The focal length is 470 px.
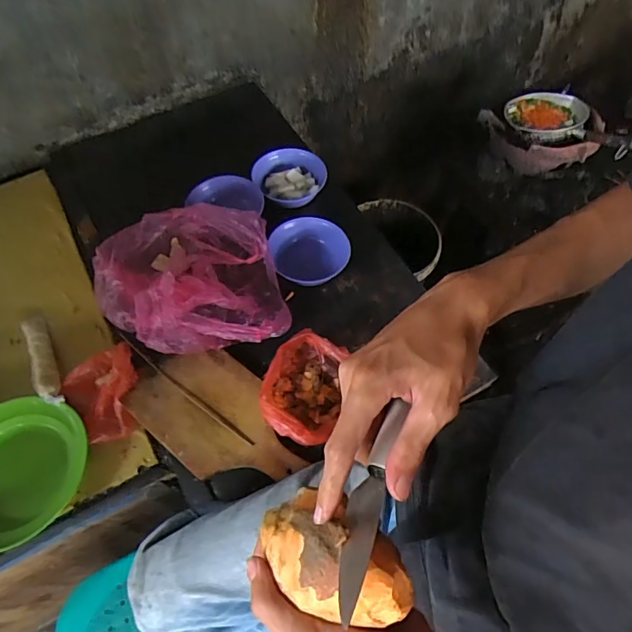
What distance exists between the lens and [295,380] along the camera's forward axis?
70.1 cm

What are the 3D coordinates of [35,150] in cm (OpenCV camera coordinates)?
(-60.4, -35.8, 100.5)

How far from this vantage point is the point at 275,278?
2.581 feet

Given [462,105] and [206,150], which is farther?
[462,105]

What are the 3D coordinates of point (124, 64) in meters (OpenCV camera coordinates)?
(-0.404, -0.532, 0.984)

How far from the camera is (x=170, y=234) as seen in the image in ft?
2.845

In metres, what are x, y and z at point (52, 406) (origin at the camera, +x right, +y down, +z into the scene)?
(-0.400, 0.138, 0.708)

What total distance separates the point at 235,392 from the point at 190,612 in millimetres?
296

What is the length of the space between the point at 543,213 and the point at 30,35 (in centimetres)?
129.5

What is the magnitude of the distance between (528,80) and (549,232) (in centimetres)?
164.2

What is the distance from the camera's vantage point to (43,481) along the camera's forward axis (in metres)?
0.692

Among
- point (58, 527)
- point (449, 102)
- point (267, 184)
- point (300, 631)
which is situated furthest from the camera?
point (449, 102)

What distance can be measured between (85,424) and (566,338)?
2.196 feet

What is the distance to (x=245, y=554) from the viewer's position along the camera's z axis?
1.630 ft

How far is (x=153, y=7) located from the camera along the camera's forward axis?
0.924 metres

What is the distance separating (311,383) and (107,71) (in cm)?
80.4

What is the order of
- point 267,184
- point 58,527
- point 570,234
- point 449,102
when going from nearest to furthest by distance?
point 570,234, point 58,527, point 267,184, point 449,102

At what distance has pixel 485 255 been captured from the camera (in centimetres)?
145.5

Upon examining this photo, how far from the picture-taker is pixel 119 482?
2.230 feet

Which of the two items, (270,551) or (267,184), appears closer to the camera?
(270,551)

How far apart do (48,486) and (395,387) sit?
24.89 inches

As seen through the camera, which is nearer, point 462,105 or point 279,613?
point 279,613

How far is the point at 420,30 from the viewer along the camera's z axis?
129.7cm
